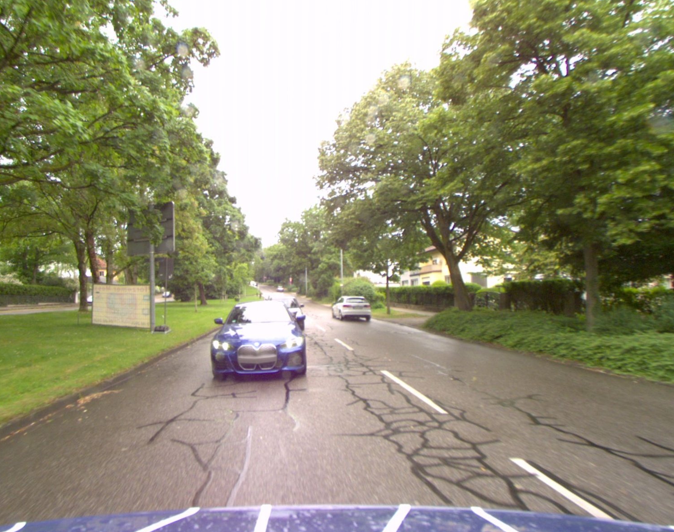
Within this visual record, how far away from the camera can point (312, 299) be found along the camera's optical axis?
6435 centimetres

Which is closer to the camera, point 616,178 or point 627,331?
point 616,178

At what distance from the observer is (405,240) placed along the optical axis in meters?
22.5

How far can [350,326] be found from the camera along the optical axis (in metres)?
20.4

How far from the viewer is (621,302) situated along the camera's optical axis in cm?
1870

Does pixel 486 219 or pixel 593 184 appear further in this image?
pixel 486 219

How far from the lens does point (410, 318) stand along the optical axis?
83.8ft

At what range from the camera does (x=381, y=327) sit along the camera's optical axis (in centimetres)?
2046

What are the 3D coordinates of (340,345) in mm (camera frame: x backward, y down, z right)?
(-13016, 2540, 9)

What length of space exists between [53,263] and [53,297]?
646 inches

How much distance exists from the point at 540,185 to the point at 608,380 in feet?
15.9

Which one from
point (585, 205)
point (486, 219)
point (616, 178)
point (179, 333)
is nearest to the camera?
point (616, 178)

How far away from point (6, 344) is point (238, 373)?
26.4 ft

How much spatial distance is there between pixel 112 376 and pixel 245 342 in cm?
303

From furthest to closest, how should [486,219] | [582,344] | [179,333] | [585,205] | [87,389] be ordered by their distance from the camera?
[486,219], [179,333], [585,205], [582,344], [87,389]

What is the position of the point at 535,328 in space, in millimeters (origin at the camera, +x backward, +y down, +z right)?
(-12694, 1845, 5438)

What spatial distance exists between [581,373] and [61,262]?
59952mm

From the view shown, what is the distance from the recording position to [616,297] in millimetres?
18501

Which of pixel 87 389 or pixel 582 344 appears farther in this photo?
pixel 582 344

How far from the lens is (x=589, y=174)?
10.6 meters

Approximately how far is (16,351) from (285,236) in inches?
1931

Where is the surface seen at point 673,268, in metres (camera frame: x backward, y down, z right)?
(-14.51, 0.19, 9.96)

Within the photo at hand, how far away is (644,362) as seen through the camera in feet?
29.3
